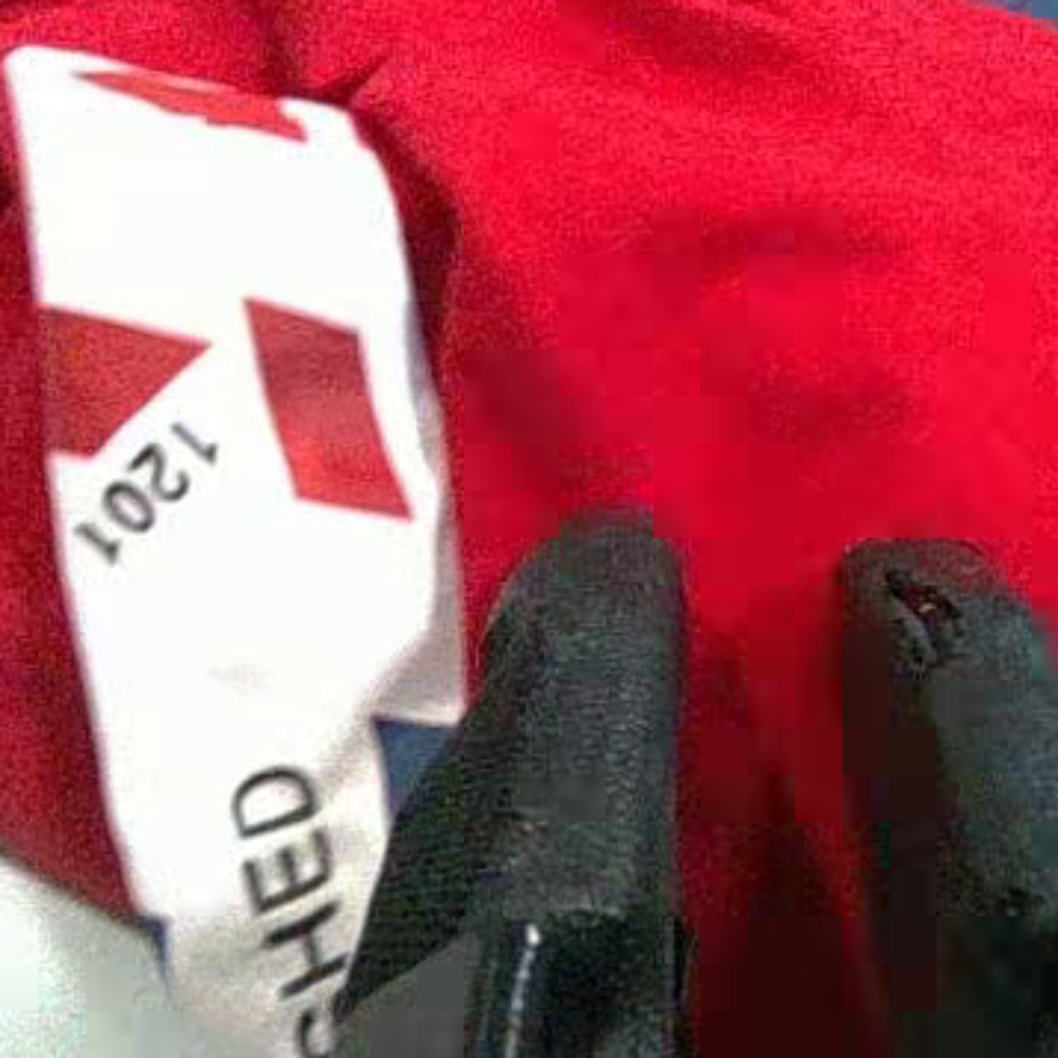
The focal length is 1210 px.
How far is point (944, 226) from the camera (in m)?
0.14
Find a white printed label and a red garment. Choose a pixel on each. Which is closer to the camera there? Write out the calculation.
White printed label: at (255, 551), depth ≈ 11.3 cm
Red garment: at (891, 226), depth ≈ 13.4 cm
Comparison: 11.3 < 13.4
Closer to the camera: white printed label
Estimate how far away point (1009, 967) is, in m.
0.06
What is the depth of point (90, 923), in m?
0.12
